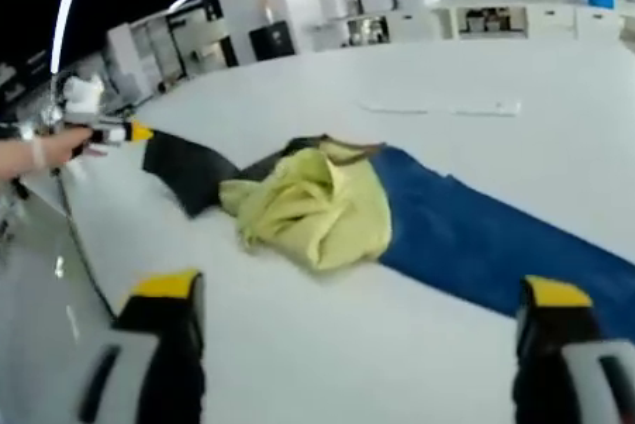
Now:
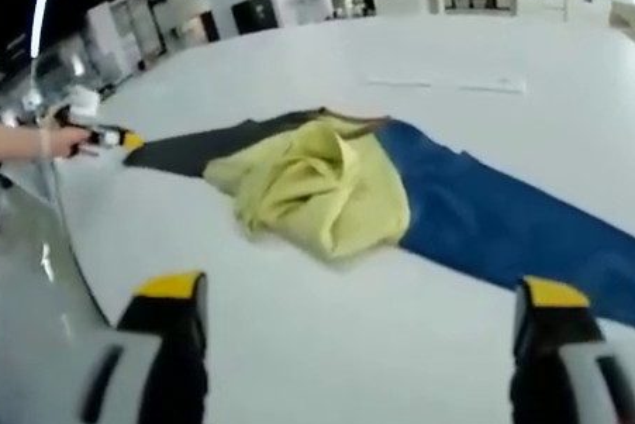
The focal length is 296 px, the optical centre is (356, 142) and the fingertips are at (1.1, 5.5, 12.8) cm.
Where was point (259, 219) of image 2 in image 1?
[257, 236]
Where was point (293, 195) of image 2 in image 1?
[287, 215]
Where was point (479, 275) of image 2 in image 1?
[454, 291]
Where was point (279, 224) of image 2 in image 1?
[274, 240]
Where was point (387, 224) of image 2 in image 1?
[369, 242]
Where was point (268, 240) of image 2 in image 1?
[264, 254]
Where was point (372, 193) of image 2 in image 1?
[360, 214]
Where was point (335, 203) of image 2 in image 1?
[324, 223]
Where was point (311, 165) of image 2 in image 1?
[305, 188]
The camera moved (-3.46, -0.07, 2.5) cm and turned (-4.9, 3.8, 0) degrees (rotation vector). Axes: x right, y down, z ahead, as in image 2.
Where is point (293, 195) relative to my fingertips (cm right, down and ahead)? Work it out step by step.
Same point in image 1: (287, 215)
Lens distortion: small
With the camera's turn undone = (287, 215) rotated by (4.9, -3.8, 0) degrees = (267, 190)
Shift in x = 267 - 293 = -26 px
Pixels from centre = 267 - 356 = -89 px
Depth = (focal length * move right - pixels from centre * move ahead) / shift = (296 * (-3.46) - (-89) * 2.5) / (-26) = (-1024.16 - (-222.5)) / (-26) = -801.66 / (-26) = 30.8 cm
Right of the camera: about -6.7 cm
Down from the camera: about 5.6 cm
From the fingertips = (right, down, depth) - fingertips = (-6.7, 5.6, 30.8) - (1.1, 5.5, 12.8) = (-7.8, 0.1, 18.0) cm
Between the fingers? no
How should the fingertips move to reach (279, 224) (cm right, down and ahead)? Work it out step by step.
Same point in image 1: (274, 240)
Lens distortion: too large to triangulate
Estimated depth: about 29.5 cm
Right of the camera: about -8.1 cm
Down from the camera: about 8.7 cm
From the fingertips = (right, down, depth) - fingertips = (-8.1, 8.7, 29.5) - (1.1, 5.5, 12.8) = (-9.2, 3.2, 16.7) cm
Between the fingers? no
